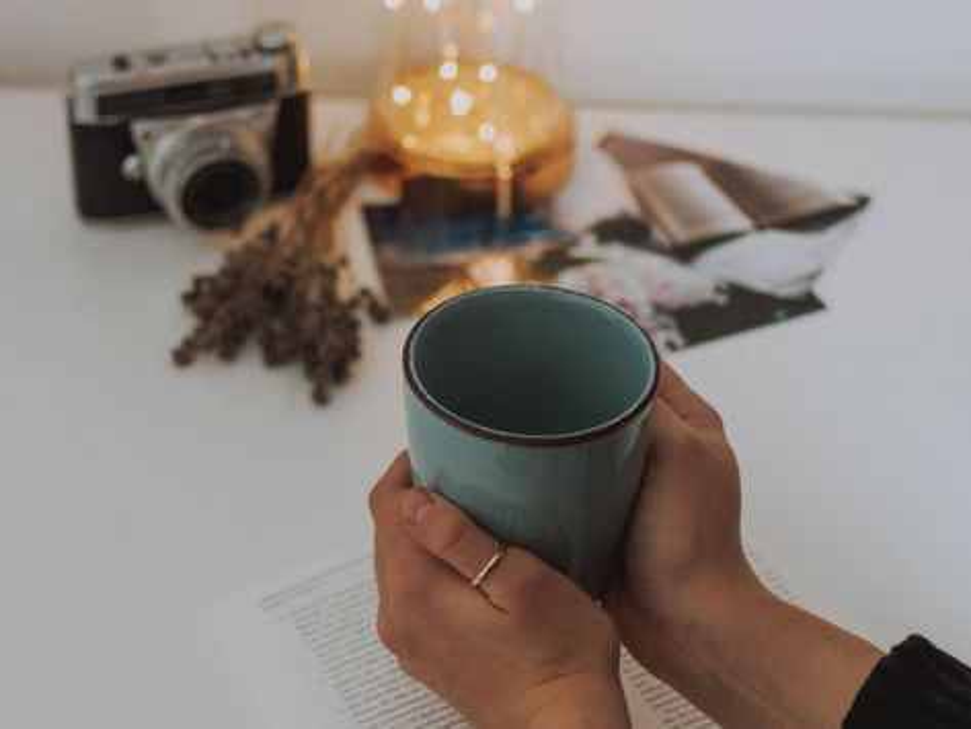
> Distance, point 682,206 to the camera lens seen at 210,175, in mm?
243 mm.
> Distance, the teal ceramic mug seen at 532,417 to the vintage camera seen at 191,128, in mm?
284 mm.
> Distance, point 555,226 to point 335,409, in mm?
177 mm.
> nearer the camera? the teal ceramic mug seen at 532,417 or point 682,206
The teal ceramic mug seen at 532,417.
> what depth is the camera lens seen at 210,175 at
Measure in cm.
92.2 cm.
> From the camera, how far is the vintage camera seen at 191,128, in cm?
91.9 cm.
